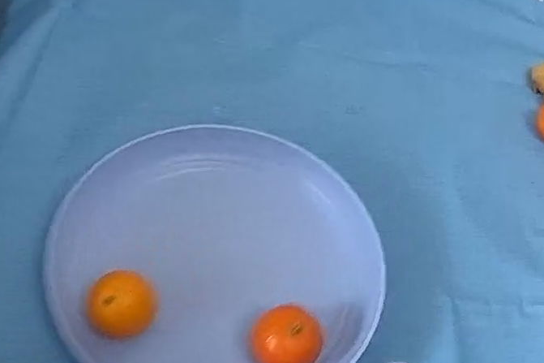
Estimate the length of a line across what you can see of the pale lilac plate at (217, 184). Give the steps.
Real size ≈ 19.4 cm
Edges: (43, 275), (386, 275)
Size in the image = 386 − 43 = 343 px
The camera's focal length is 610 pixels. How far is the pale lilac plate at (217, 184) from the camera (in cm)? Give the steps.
Distance = focal length × real size ÷ size in the image = 610 × 19.4 ÷ 343 = 34.5 cm
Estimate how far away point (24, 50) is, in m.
0.44
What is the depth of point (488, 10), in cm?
50.4
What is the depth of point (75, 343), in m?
0.30
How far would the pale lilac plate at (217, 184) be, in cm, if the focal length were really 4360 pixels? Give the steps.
Distance = focal length × real size ÷ size in the image = 4360 × 19.4 ÷ 343 = 246.6 cm
